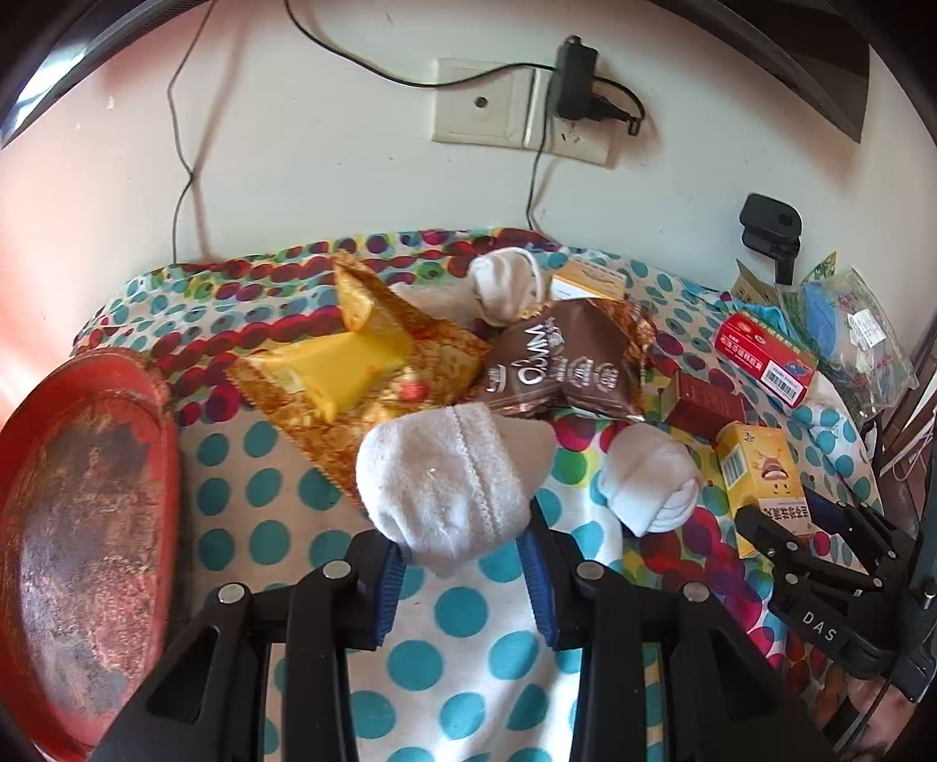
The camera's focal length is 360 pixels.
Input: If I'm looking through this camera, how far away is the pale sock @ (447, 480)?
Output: 9.3 cm, roughly.
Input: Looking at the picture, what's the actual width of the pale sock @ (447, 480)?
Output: Close to 5.0 cm.
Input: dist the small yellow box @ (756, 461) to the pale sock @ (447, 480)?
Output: Approximately 20.5 cm.
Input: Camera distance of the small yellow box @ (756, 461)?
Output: The camera is 16.9 cm from the small yellow box @ (756, 461).
